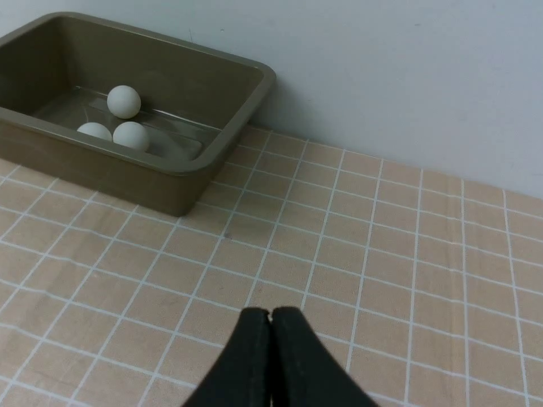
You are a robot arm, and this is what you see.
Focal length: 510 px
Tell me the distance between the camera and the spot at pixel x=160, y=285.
457 mm
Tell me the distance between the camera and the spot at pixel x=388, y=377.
416 mm
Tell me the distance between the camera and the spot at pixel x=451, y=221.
567 mm
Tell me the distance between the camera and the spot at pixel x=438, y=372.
425 mm
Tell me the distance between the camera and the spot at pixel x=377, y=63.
575 mm
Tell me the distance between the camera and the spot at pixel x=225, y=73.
609 mm
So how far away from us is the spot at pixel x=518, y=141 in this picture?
584 mm
